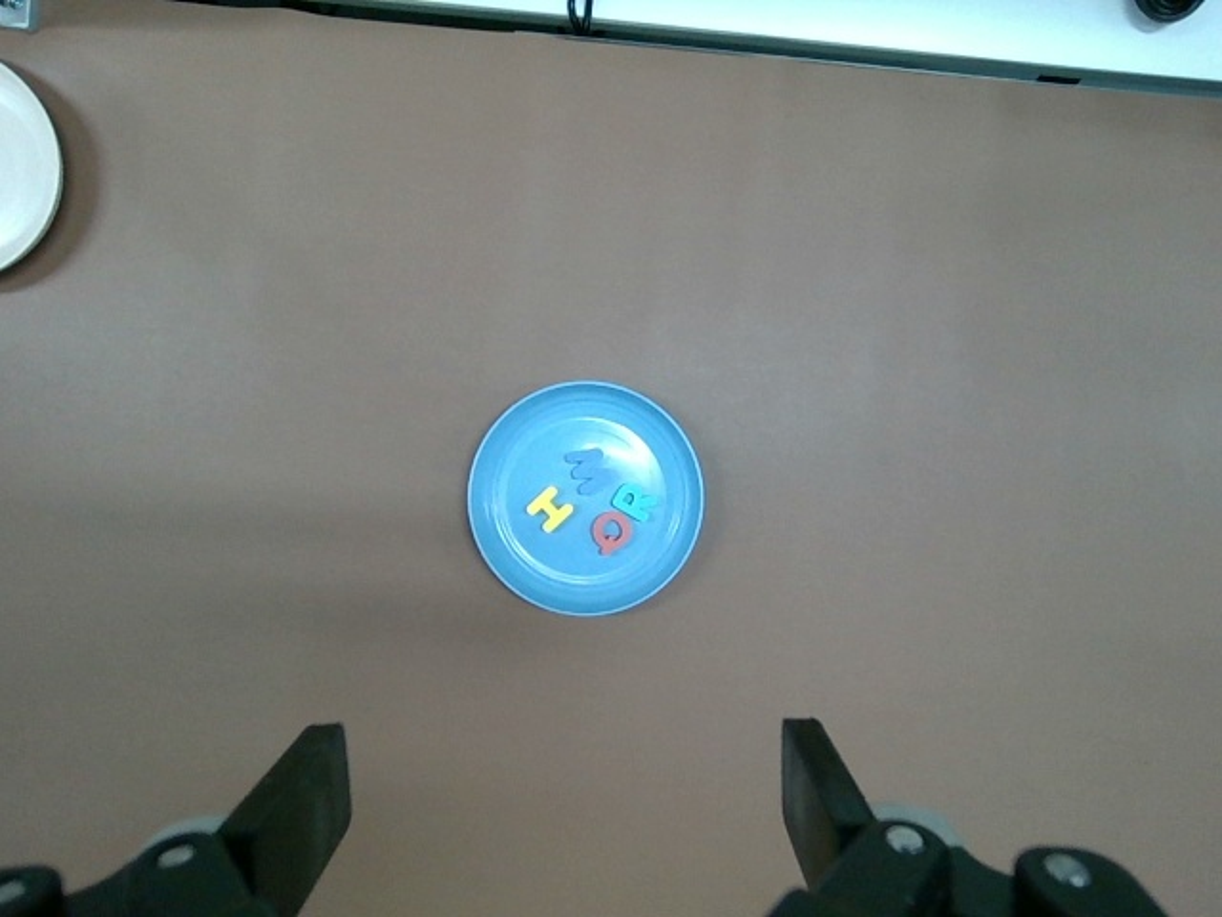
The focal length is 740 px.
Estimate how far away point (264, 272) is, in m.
0.64
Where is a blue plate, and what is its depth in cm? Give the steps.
Position in the image: (587, 486)
Edge pixels: (468, 499), (703, 499)
Apparent size = 703 - 468 = 235 px
Real size ≈ 19.8 cm
Depth = focal length * real size / apparent size = 740 * 19.8 / 235 = 62.3 cm
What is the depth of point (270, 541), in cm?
64.2
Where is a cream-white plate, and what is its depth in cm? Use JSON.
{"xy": [31, 163], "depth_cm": 62.2}
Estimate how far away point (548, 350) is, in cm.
64.1
